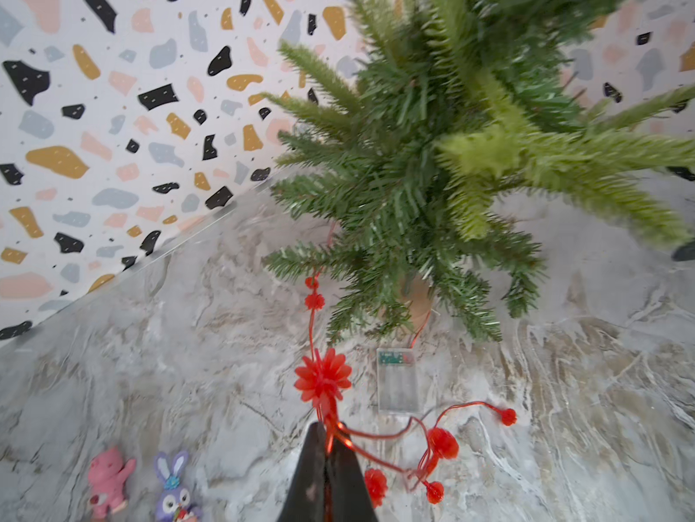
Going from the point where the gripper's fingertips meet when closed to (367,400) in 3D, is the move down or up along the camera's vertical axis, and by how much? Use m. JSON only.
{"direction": "down", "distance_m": 0.115}

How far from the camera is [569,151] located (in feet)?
0.426

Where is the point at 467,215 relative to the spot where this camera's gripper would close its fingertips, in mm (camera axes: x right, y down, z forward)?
(66, -75, 61)

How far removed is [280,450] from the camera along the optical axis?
34.7 centimetres

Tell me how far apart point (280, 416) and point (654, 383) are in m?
0.467

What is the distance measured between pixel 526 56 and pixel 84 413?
0.581m

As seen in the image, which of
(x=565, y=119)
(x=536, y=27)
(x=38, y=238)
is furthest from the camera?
(x=38, y=238)

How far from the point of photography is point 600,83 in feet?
1.994

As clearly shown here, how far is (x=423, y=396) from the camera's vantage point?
0.376 metres

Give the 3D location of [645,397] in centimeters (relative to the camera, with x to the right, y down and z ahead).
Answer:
(36.0, 15.5, 36.9)

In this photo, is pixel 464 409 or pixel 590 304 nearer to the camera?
pixel 464 409

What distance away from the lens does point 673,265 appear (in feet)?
1.524

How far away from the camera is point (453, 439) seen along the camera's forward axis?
0.349 metres

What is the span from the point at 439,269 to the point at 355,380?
0.205 metres

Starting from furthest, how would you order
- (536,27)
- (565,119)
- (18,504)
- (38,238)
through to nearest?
(38,238)
(18,504)
(565,119)
(536,27)

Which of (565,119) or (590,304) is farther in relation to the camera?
(590,304)

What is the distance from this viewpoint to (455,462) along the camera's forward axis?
0.337m

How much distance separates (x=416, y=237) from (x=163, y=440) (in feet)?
1.278

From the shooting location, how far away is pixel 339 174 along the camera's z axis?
0.231 m

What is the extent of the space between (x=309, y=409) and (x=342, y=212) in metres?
0.261

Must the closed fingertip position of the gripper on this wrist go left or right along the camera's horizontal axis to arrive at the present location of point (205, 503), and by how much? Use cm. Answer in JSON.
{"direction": "left", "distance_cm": 15.9}

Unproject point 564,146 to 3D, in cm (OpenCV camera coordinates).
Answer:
(9.1, -4.5, 13.1)

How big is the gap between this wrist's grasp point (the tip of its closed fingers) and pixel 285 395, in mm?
319

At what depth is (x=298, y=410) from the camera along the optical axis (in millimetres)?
372

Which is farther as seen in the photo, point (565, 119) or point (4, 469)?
point (4, 469)

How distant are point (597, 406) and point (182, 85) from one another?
690 millimetres

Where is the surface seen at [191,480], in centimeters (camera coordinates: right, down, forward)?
(-18.7, 24.6, 33.3)
